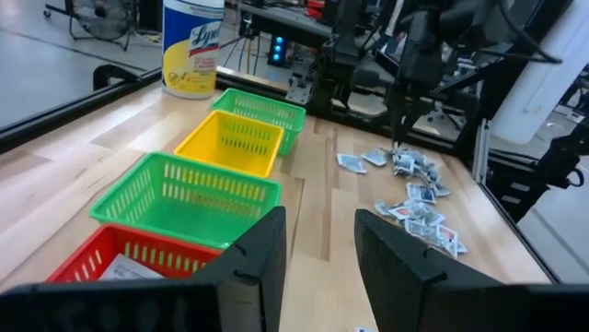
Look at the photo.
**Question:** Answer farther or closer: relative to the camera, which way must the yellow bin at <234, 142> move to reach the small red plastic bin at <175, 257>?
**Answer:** closer

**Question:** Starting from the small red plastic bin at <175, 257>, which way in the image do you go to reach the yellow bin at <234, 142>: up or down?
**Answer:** up

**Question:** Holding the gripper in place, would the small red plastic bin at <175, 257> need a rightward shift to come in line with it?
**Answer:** yes

